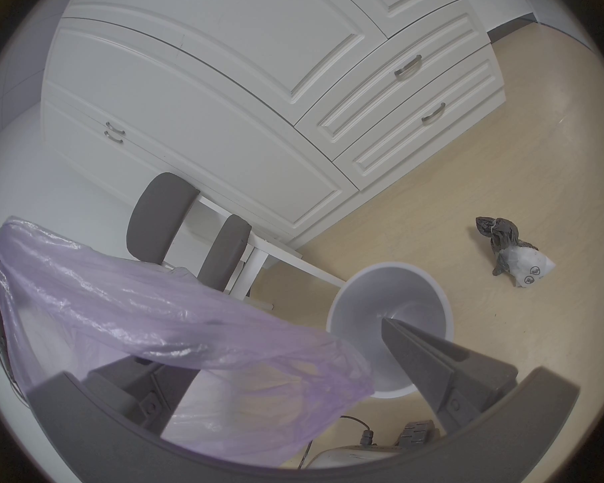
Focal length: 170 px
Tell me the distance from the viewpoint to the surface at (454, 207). 424 millimeters
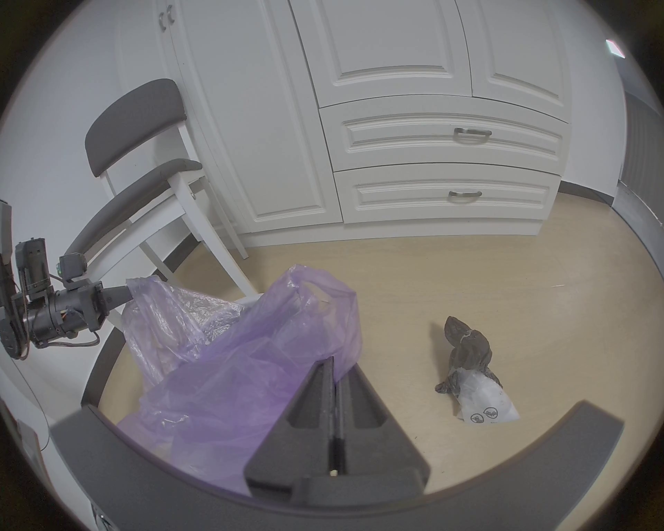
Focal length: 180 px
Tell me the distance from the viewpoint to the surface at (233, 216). 677 millimeters
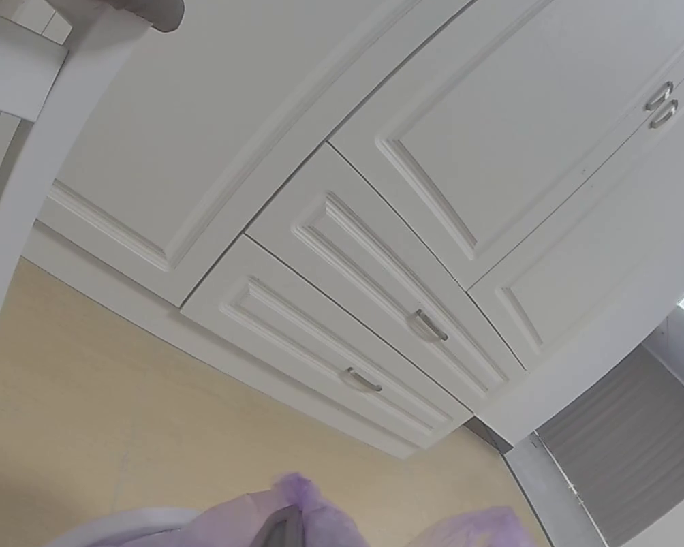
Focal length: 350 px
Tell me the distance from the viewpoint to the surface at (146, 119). 423 millimeters
